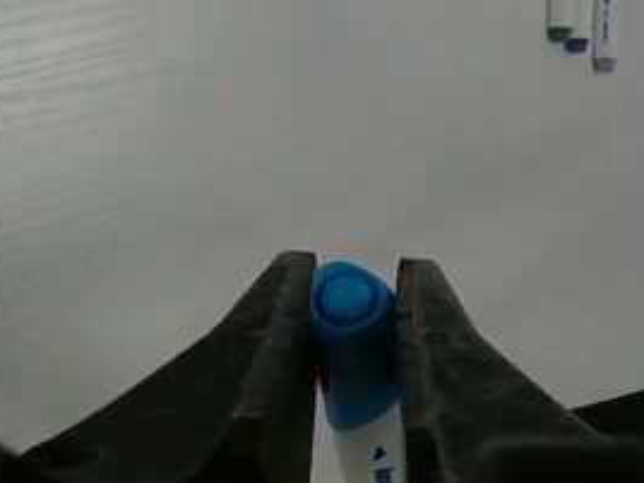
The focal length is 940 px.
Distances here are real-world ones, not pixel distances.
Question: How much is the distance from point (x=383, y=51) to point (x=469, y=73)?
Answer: 6.2 cm

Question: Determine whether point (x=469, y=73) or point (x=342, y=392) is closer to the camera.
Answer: Point (x=342, y=392)

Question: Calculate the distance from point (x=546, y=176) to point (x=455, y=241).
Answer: 8.6 cm

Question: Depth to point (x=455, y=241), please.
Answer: 44.6 cm

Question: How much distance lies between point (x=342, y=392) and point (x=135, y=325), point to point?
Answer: 20.5 cm

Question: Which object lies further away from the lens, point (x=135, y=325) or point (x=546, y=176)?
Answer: Point (x=546, y=176)

